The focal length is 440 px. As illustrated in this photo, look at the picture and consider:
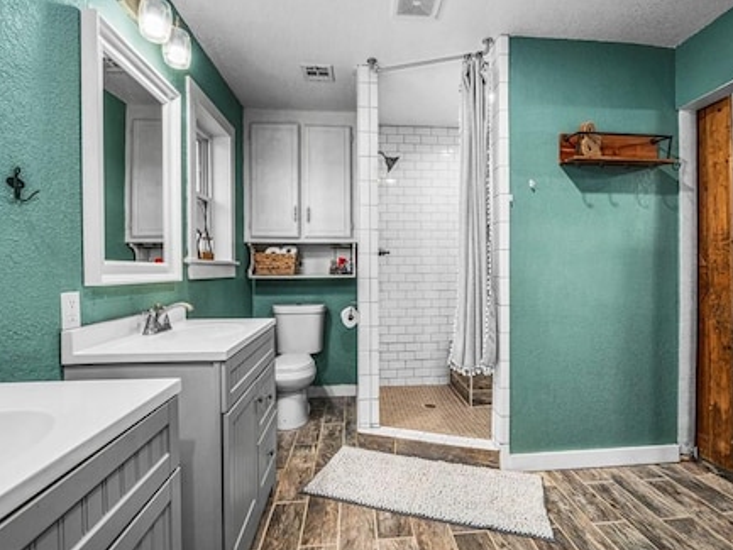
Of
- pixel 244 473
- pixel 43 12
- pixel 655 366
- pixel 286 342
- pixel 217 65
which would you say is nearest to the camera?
pixel 43 12

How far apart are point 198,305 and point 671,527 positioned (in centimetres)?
259

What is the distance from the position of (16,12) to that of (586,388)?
2.83 metres

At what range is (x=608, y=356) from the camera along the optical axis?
2423mm

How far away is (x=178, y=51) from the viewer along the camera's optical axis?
74.7 inches

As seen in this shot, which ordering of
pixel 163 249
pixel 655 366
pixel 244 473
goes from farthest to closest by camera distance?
pixel 655 366 → pixel 163 249 → pixel 244 473

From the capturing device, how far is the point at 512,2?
2108 millimetres

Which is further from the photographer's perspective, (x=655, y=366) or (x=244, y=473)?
(x=655, y=366)

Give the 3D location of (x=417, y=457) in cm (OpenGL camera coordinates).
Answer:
(30, -106, -252)

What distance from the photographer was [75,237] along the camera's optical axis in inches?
58.0

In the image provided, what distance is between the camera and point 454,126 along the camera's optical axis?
391 cm

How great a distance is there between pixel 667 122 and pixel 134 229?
2849 millimetres

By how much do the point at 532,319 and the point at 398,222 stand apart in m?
1.80

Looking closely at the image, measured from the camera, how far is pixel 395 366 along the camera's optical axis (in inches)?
155

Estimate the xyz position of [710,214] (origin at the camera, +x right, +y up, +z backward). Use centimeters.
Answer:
(193, 34, -235)

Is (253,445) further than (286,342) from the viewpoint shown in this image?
No

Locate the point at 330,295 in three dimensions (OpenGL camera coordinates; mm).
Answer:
(-294, -175, -3803)

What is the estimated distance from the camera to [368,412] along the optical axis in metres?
2.89

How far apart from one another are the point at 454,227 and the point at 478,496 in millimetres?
2415

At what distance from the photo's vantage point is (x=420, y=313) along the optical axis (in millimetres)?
3961

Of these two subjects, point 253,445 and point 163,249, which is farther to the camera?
point 163,249

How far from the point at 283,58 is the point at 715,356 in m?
3.09

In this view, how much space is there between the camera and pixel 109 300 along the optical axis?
166 centimetres
